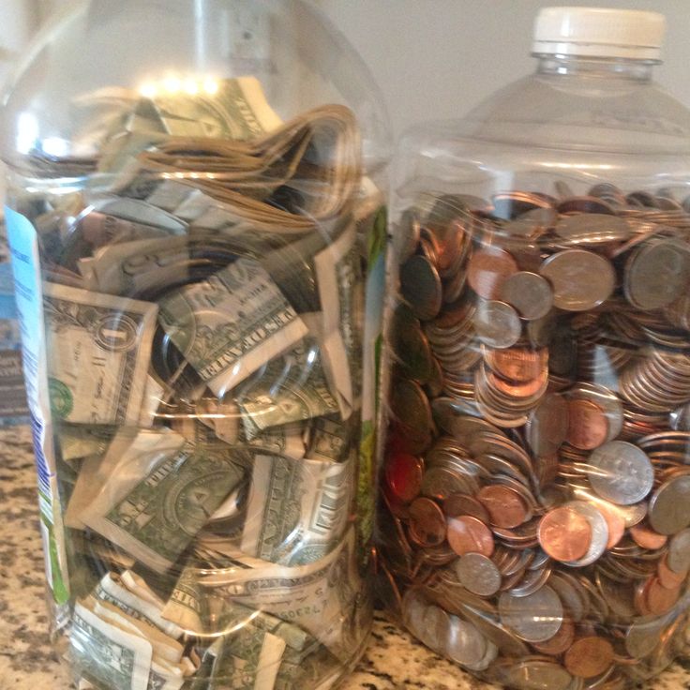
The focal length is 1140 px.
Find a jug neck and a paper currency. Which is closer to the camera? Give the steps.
Jug neck: at (596, 67), depth ≈ 42.3 cm
Paper currency: at (162, 498), depth ≈ 36.2 cm
Comparison: 36.2 < 42.3
Closer to the camera: paper currency
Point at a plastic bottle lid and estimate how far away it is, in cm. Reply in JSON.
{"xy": [599, 33], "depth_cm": 36.6}
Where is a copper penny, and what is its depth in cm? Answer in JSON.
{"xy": [518, 363], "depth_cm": 36.9}
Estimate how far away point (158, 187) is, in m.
0.341
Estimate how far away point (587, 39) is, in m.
0.369
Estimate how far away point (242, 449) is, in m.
0.360
